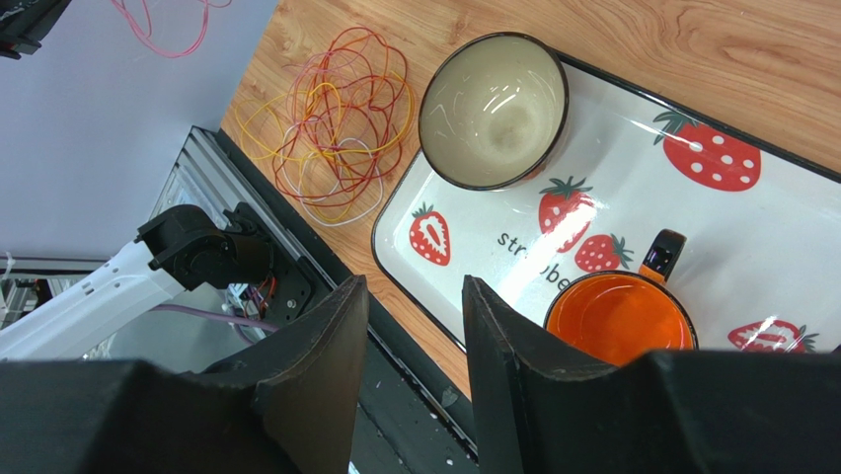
Q: In a sideways sweep starting at the far left edge of the camera view, does the gripper line up with the orange mug before or after its current spot? Answer in JSON.
A: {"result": "after"}
Q: Suppose a fan blew on the orange mug from the side that faces the centre of the picture. Which way would it get pushed, right or left? Answer in JSON.
A: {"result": "right"}
Q: With col = 1 - int(2 * x / width), which index would the tray at 754,216 get, column 0 or column 1? Answer in JSON.
A: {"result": "column 0"}
